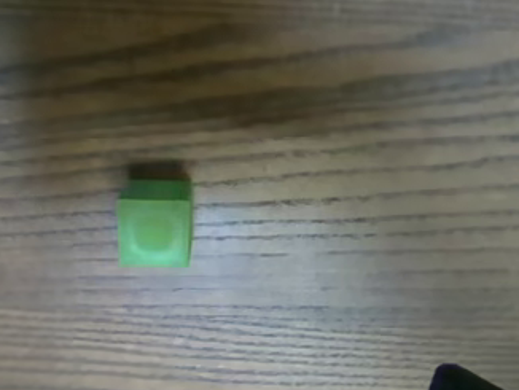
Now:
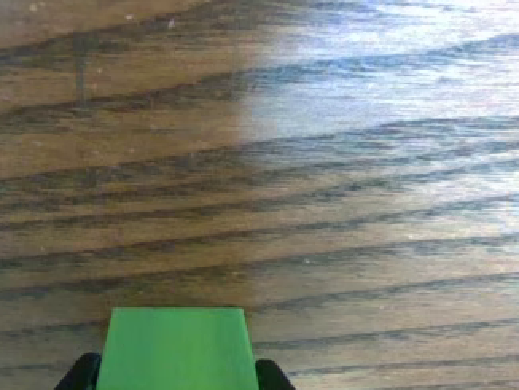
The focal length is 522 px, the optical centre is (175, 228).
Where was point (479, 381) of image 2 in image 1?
[341, 231]
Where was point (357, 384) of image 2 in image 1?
[273, 229]
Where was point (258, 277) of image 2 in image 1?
[217, 164]
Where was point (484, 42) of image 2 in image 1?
[320, 46]
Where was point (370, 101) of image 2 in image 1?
[267, 74]
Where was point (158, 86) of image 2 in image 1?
[167, 66]
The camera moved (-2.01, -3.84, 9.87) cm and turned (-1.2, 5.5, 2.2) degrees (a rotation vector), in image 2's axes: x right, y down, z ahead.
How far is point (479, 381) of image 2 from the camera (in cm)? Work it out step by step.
Match in image 1: (341, 231)
Lens distortion: small
Without the rotation = (341, 231) rotated by (1.2, -5.5, -2.2) degrees = (287, 215)
Disparity in x = 287 - 479 = -192 px
Pixels from centre = 287 - 175 = 112 px
Depth = (focal length × move right - pixels from centre × move ahead) / disparity = (522 × (-2.01) - 112 × 9.87) / (-192) = (-1049.22 - 1105.44) / (-192) = -2154.66 / (-192) = 11.2 cm
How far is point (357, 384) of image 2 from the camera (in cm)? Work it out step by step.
Match in image 1: (273, 229)
Lens distortion: small
Without the rotation = (273, 229) rotated by (1.2, -5.5, -2.2) degrees = (222, 215)
Disparity in y = 215 - 384 = -169 px
Pixels from centre = 215 - 228 = -13 px
Depth = (focal length × move down - pixels from centre × move ahead) / disparity = (522 × (-3.84) - (-13) × 9.87) / (-169) = (-2004.48 - (-128.31)) / (-169) = -1876.17 / (-169) = 11.1 cm
